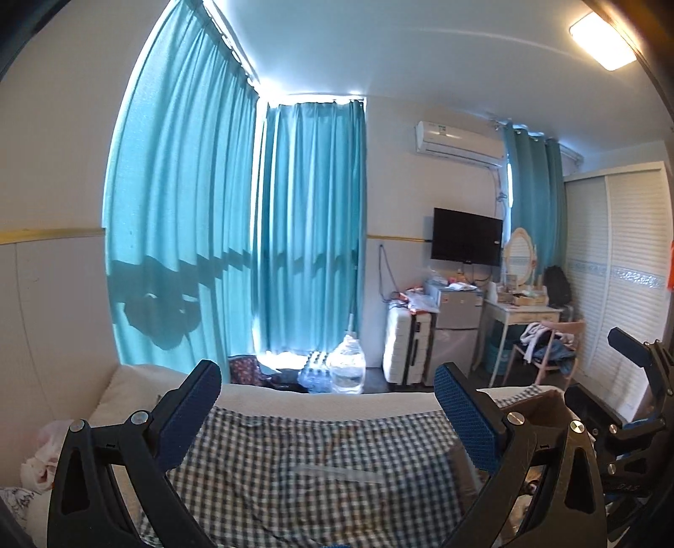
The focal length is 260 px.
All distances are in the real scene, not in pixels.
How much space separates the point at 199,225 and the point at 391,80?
6.135ft

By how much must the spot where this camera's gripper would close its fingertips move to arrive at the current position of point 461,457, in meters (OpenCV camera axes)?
(0.247, 0.272, 0.223)

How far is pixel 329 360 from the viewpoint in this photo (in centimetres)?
199.8

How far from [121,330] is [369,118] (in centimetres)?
236.9

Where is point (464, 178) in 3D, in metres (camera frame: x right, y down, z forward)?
(1.248, -1.007, 1.965)

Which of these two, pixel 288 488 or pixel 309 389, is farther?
pixel 309 389

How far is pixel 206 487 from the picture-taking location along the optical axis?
32.8 centimetres

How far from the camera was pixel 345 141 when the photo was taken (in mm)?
2039

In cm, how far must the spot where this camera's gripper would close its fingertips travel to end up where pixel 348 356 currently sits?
170.0

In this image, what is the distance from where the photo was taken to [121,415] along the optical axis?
43.5cm

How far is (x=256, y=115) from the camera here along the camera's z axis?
1845 millimetres

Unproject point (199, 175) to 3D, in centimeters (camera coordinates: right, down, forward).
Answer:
(-65.0, -58.7, 113.4)

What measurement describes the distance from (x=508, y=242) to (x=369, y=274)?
4.548 feet

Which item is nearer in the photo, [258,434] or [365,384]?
[258,434]

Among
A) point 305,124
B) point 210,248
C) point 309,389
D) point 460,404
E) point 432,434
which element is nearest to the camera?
point 460,404

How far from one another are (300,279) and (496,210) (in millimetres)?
1964

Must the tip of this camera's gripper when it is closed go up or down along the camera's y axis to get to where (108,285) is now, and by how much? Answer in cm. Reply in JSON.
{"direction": "up", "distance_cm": 4.8}

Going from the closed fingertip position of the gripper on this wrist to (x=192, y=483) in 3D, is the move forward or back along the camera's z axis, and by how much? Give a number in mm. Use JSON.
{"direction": "forward", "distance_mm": 193}

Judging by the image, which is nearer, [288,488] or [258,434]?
[288,488]

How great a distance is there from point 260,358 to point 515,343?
2.222 metres

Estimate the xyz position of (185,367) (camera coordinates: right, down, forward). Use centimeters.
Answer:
(-63.8, 35.4, 101.9)

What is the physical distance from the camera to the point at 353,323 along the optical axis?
89.96 inches

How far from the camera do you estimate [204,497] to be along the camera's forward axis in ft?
1.016

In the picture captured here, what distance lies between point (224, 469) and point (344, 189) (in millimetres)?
2149

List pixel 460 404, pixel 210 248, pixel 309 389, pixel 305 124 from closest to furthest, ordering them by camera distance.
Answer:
pixel 460 404, pixel 210 248, pixel 309 389, pixel 305 124

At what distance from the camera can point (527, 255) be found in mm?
1948

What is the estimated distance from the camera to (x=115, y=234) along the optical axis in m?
0.643
